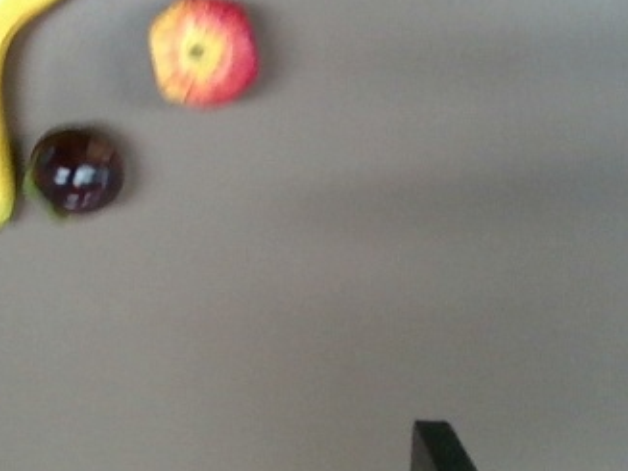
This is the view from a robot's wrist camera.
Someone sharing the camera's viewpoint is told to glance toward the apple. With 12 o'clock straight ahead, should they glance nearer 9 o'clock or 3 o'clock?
9 o'clock
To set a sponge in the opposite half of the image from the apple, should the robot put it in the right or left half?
right
